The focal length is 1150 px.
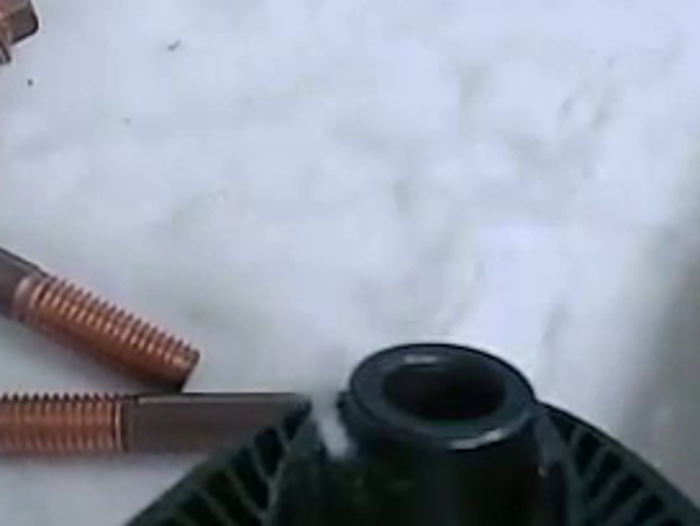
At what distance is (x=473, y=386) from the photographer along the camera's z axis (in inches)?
5.03

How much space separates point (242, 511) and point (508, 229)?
118 millimetres

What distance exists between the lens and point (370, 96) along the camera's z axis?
0.745 feet

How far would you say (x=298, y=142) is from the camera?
8.69 inches

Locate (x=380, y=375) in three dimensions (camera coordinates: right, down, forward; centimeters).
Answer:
(0.3, 1.2, 12.4)

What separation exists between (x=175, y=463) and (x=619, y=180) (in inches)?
3.95

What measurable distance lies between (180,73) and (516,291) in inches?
3.00

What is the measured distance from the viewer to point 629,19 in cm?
24.3

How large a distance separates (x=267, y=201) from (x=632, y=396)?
0.075 metres

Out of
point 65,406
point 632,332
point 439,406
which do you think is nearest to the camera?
point 439,406

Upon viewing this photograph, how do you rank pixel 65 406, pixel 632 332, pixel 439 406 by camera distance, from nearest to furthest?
pixel 439 406
pixel 65 406
pixel 632 332

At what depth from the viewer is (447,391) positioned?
128mm

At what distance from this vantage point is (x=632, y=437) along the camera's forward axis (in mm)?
200

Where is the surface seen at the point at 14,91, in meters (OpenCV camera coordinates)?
(-0.061, -0.031, 0.219)

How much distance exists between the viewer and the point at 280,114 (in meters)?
0.223

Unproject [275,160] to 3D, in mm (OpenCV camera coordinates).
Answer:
(-14, -19, 218)

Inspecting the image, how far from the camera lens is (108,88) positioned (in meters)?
0.222

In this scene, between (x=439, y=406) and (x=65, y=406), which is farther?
(x=65, y=406)

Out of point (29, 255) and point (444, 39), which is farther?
point (444, 39)

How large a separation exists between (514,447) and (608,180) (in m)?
0.120

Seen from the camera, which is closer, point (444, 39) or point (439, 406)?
point (439, 406)

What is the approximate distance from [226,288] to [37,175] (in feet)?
0.129

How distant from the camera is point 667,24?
0.799ft
